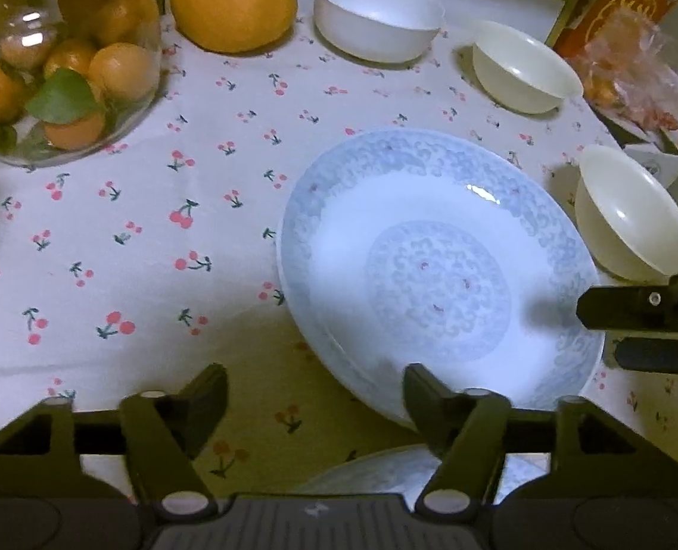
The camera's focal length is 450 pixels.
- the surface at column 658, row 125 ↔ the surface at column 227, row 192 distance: 0.742 m
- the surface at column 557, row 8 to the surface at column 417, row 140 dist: 0.400 m
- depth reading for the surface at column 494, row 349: 0.210 m
